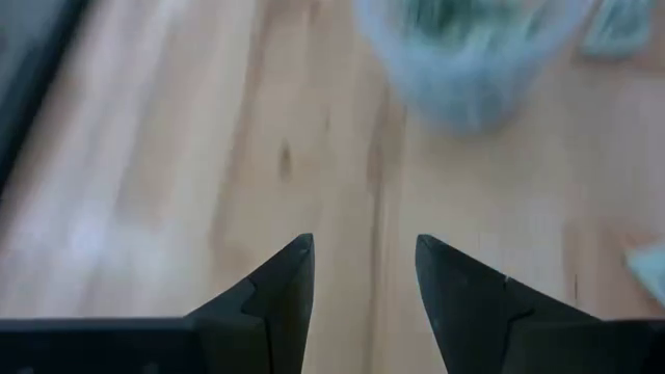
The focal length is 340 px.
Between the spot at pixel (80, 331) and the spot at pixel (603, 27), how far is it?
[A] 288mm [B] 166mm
A
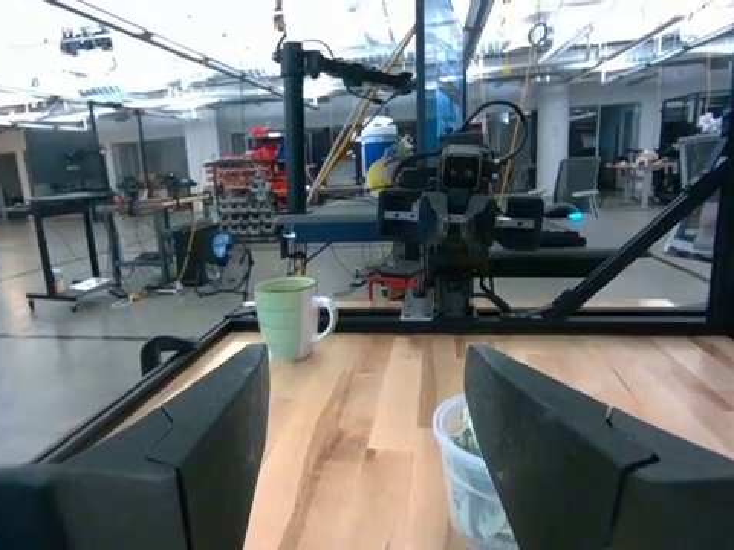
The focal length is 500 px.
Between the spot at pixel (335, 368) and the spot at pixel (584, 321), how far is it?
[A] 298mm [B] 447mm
A
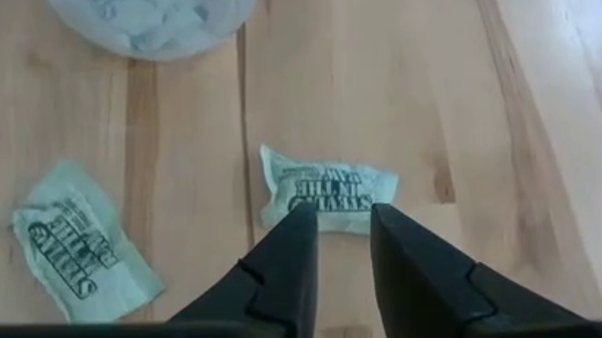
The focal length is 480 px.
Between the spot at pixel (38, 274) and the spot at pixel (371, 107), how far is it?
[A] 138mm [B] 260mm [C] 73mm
A
